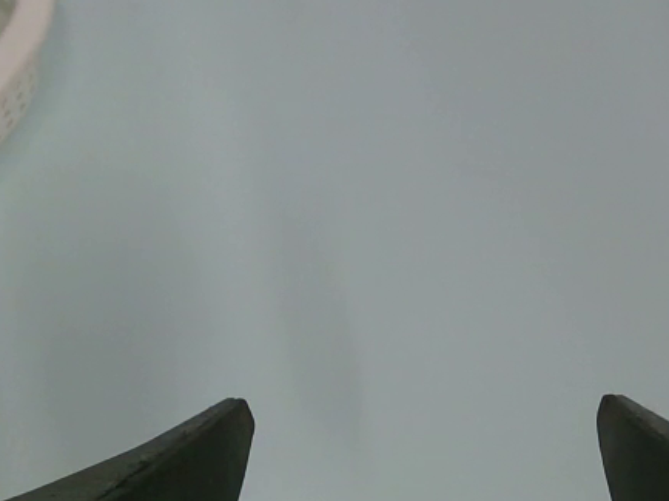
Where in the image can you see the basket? <0, 82>
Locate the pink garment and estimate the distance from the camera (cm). I can't tell, because I don't see any pink garment.
